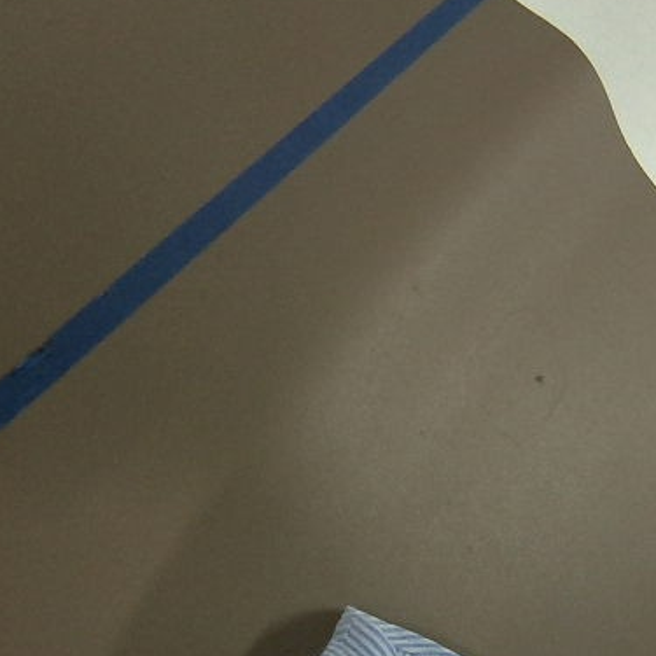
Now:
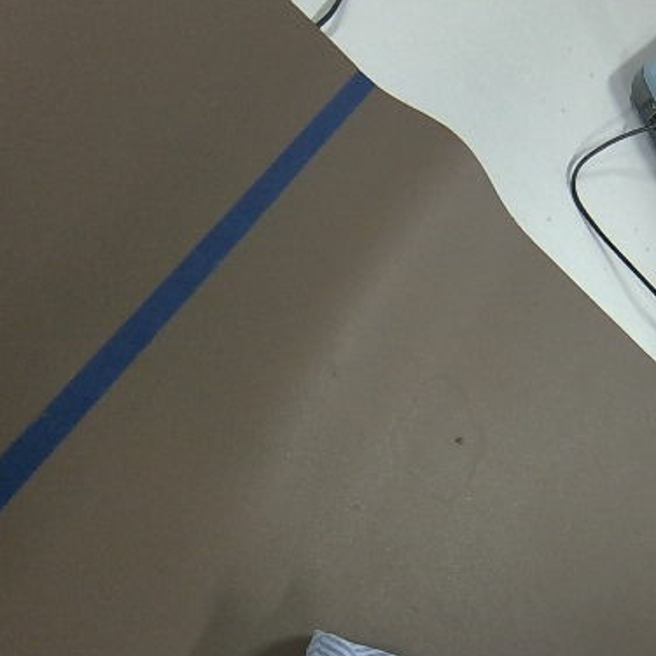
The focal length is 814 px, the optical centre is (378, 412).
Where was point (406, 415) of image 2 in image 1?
[487, 345]
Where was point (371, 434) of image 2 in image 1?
[447, 359]
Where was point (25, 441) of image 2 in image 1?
[87, 315]
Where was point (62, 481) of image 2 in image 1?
[120, 362]
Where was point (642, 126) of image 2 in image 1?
out of view
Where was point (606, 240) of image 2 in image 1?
out of view
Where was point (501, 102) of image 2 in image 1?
[631, 32]
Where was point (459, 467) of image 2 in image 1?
[536, 408]
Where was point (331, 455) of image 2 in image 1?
[402, 375]
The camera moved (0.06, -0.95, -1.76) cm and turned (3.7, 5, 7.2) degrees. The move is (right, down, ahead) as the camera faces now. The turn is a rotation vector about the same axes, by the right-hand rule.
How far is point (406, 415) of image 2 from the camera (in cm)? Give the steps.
Match in image 1: (487, 345)
Lens distortion: small
Without the rotation = (487, 345) rotated by (-3.7, -5, -7.2) degrees = (409, 389)
Disparity in y = 389 - 415 = -26 px
Pixels from centre = 389 - 412 = -23 px
Depth = (focal length * move down - pixels from centre * move ahead) / disparity = (814 * (-0.95) - (-23) * (-1.76)) / (-26) = (-773.3 - 40.48) / (-26) = -813.78 / (-26) = 31.3 cm
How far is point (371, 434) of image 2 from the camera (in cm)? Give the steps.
Match in image 1: (447, 359)
Lens distortion: small
Without the rotation = (447, 359) rotated by (-3.7, -5, -7.2) degrees = (372, 408)
Disparity in y = 408 - 434 = -26 px
Pixels from centre = 408 - 412 = -4 px
Depth = (focal length * move down - pixels from centre * move ahead) / disparity = (814 * (-0.95) - (-4) * (-1.76)) / (-26) = (-773.3 - 7.04) / (-26) = -780.34 / (-26) = 30.0 cm
